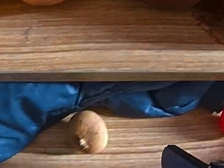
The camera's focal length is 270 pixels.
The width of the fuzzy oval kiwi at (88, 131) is 2.4cm.
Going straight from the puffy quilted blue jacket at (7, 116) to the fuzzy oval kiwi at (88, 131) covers 5.2cm.
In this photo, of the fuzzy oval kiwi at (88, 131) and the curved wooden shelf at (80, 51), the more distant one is the fuzzy oval kiwi.
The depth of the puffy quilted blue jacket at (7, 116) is 16.3cm.
